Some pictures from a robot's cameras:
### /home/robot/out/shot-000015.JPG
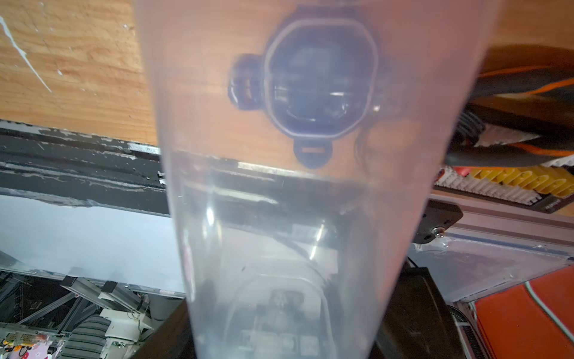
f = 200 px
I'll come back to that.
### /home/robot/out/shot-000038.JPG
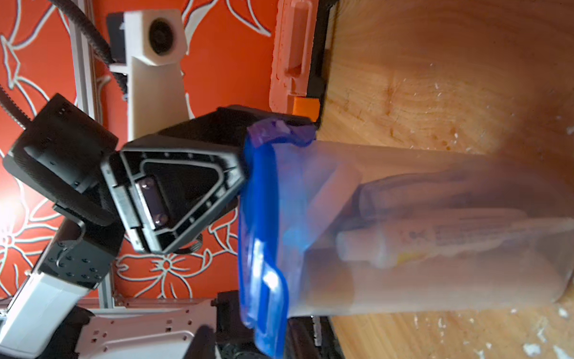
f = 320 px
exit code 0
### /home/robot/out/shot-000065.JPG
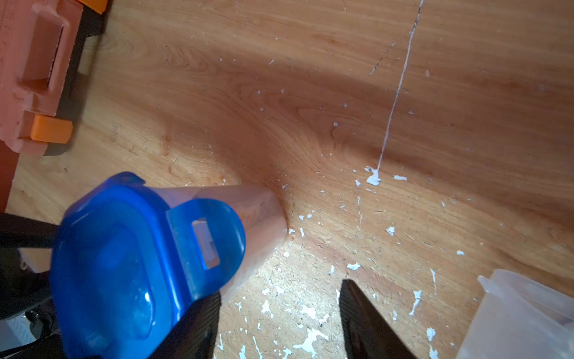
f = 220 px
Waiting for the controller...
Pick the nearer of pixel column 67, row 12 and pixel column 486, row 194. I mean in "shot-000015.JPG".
pixel column 67, row 12
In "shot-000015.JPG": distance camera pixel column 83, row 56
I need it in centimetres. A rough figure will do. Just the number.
15
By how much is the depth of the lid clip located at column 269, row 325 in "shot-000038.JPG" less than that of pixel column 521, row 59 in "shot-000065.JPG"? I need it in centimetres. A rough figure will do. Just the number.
3
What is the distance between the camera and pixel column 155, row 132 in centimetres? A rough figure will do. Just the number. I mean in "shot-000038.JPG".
18
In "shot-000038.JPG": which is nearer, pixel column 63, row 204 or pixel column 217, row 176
pixel column 217, row 176
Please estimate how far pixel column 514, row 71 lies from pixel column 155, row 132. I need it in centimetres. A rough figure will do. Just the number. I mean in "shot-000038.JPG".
20
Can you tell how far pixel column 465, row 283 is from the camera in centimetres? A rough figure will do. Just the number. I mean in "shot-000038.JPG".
15
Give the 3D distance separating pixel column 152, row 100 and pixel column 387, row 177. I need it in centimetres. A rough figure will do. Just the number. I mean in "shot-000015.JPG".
22
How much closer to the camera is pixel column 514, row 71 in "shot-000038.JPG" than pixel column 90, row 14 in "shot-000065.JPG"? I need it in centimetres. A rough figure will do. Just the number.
10
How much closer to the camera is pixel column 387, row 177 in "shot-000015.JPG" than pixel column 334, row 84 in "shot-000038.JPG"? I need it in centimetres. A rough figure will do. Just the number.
27
